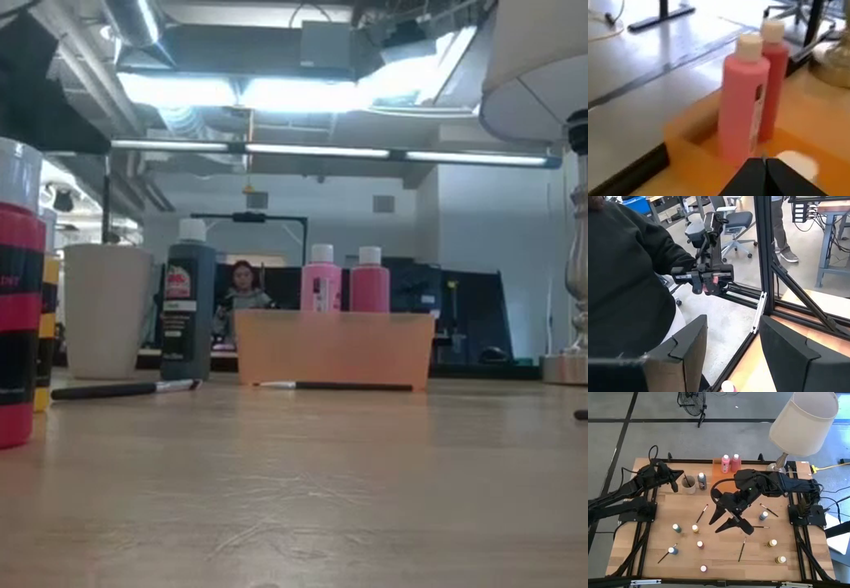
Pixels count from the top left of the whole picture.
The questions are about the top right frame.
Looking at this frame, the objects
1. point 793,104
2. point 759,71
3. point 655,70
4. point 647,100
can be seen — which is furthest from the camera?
point 655,70

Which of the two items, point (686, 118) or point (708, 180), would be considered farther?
point (686, 118)

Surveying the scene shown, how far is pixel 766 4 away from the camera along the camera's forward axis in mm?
3685

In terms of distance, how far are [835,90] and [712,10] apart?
114.85 inches

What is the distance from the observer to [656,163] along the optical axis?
419 mm

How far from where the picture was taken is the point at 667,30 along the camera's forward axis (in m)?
2.96

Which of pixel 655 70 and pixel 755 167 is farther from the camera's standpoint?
pixel 655 70

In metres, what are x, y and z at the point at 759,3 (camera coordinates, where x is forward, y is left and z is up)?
(3.703, -0.421, 0.973)

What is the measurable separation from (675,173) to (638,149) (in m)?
1.35

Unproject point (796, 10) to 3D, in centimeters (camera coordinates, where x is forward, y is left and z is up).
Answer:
(318.5, -69.6, 78.2)

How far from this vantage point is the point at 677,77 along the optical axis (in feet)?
7.65

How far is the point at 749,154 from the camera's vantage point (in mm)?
428

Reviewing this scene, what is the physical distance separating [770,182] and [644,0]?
3.58m

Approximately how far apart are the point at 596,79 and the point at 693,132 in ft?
6.33

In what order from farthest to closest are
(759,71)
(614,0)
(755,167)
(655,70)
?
(614,0) → (655,70) → (759,71) → (755,167)

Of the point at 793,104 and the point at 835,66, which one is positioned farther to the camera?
the point at 835,66

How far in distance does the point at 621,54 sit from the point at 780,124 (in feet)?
7.25

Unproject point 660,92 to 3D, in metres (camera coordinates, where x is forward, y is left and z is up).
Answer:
(2.162, 0.351, 0.031)

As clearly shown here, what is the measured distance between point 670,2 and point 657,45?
95.9cm

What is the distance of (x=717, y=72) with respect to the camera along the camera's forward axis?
2416mm

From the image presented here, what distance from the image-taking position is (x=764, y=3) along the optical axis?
12.184 feet

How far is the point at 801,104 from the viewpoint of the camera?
1.552 ft

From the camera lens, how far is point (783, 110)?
492 millimetres
